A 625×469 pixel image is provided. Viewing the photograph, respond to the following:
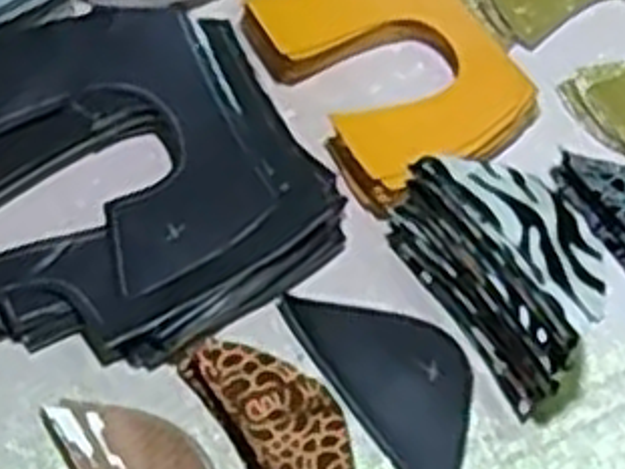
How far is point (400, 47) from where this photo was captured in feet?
2.484

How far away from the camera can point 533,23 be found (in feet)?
2.545

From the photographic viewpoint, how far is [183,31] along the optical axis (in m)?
0.684

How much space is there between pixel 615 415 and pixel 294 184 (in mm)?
196

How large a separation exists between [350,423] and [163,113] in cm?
19.7

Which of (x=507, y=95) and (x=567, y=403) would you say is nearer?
(x=567, y=403)

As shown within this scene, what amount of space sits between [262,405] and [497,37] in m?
0.293

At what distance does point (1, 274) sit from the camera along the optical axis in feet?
2.040

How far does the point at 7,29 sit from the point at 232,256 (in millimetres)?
192

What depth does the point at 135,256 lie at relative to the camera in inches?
24.55

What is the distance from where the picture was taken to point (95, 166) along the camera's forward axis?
26.76 inches

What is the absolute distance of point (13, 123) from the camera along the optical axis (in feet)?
2.189

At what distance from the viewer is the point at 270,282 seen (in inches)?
25.11

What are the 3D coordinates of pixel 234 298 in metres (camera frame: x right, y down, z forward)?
(-0.039, 0.031, 0.628)

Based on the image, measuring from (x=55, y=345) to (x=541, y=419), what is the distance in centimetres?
23.8

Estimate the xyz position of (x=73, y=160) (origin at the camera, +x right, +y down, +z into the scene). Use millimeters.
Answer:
(-128, -40, 675)

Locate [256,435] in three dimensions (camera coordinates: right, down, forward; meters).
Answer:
(-0.026, 0.091, 0.587)

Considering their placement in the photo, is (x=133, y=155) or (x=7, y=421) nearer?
(x=7, y=421)

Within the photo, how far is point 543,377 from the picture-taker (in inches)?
23.81

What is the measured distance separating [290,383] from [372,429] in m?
0.046
